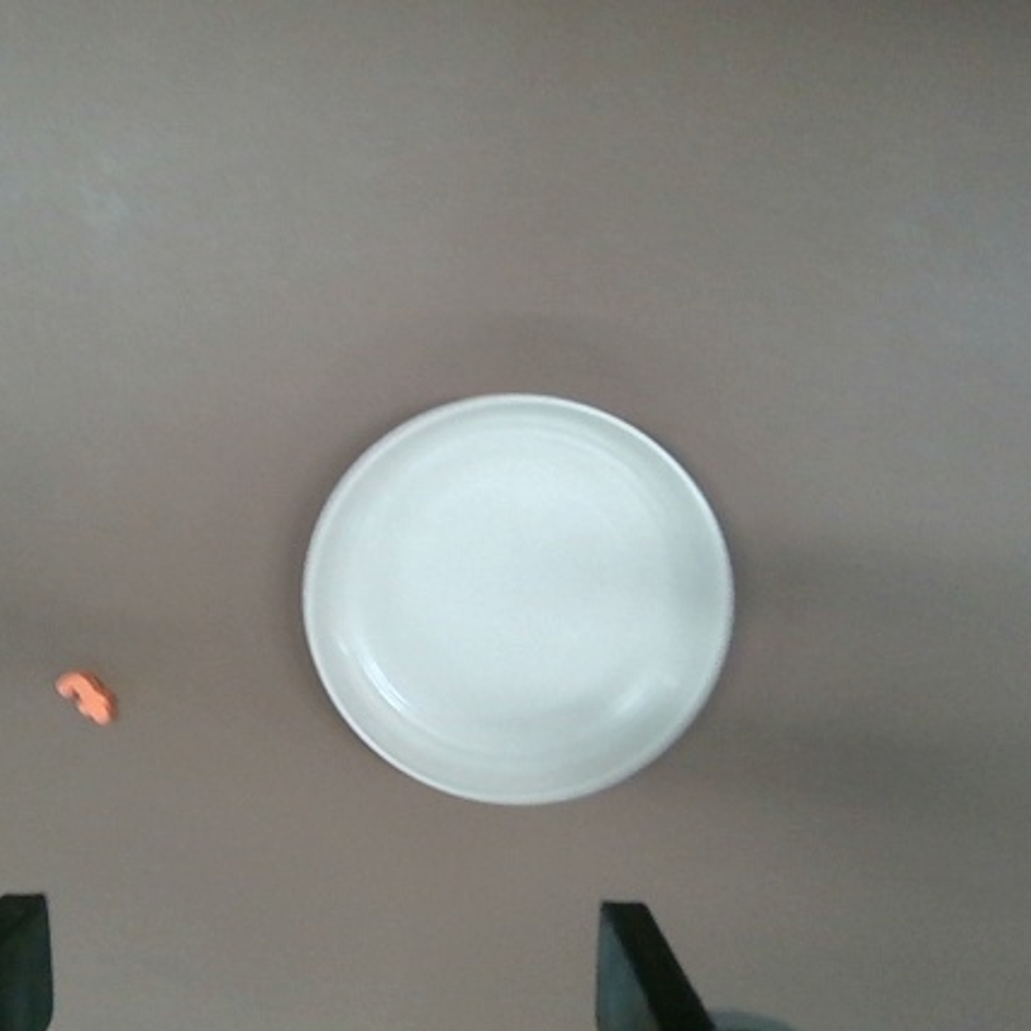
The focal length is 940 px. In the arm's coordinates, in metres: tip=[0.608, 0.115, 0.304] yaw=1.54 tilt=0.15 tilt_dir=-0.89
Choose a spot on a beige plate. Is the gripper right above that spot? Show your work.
Beige plate: at (516, 598)
Going straight down, the gripper lands at: (433, 573)
Error right in the image ~ 0.040 m
Error up in the image ~ -0.012 m
Image right, in the arm's axes = (cos(yaw), sin(yaw)) = (cos(1.54), sin(1.54)) = (0.031, 1.000)
Image up, in the arm's axes = (-sin(yaw), cos(yaw)) = (-1.000, 0.031)
Move = error right * image right + error up * image up = 0.040 * (0.031, 1.000) + (-0.012) * (-1.000, 0.031) = (0.013, 0.040) m
New position = tip + move = (0.608, 0.115) + (0.013, 0.040) = (0.621, 0.155) m
Distance to move = sqrt(0.013**2 + 0.040**2) = 0.042 m
Lined up (within 0.02 m)? 0.042 >= 0.02, so no
